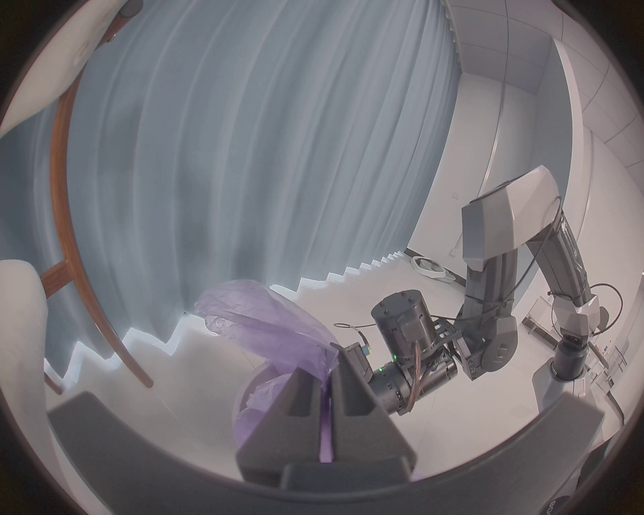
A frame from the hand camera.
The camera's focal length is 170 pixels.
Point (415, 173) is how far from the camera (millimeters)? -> 1150
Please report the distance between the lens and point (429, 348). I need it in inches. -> 5
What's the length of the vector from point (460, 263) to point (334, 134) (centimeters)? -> 209
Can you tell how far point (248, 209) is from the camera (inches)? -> 20
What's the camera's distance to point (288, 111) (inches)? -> 16
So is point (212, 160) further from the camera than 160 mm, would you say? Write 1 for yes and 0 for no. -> 1
